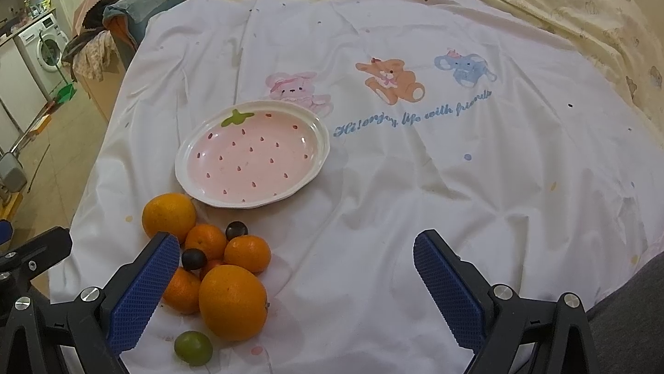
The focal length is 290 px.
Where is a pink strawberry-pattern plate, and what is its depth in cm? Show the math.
Position in the image: (251, 156)
Edge pixels: (176, 177), (327, 130)
Size in the image = √((327 - 176)² + (177 - 130)²) = 158 px
Real size ≈ 19.8 cm
Depth = focal length · real size / size in the image = 290 · 19.8 / 158 = 36.3 cm
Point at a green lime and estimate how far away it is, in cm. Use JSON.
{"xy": [192, 346], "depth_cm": 17.5}
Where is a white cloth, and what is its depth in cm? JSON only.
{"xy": [415, 175], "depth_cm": 31.0}
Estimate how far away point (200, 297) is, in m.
0.197
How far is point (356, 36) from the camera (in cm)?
57.4
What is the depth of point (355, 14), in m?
0.670
